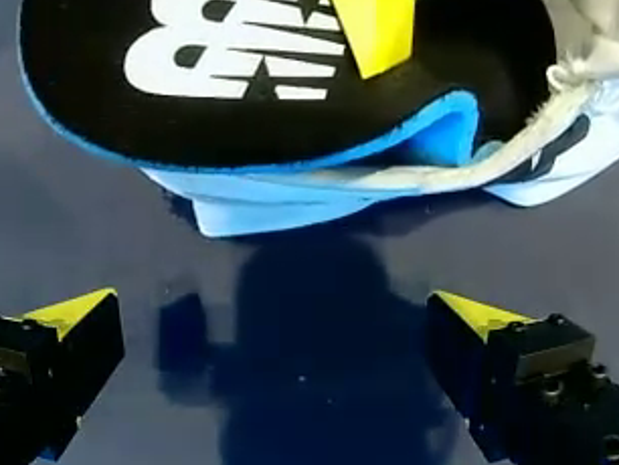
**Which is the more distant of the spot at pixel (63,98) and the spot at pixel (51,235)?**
The spot at pixel (51,235)

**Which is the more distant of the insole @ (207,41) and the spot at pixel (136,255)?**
The spot at pixel (136,255)

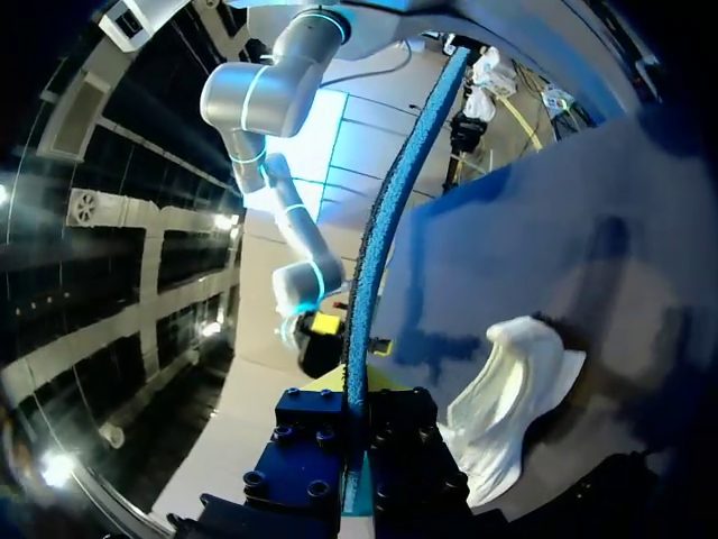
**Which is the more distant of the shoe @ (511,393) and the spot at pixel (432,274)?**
The spot at pixel (432,274)

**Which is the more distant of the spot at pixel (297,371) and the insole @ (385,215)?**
The spot at pixel (297,371)

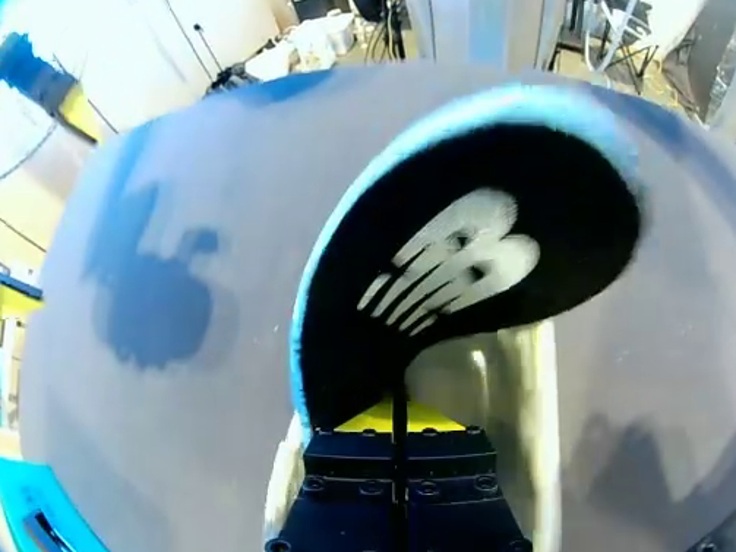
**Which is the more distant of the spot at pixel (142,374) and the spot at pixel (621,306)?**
The spot at pixel (142,374)

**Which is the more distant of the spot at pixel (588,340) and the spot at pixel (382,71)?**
The spot at pixel (382,71)

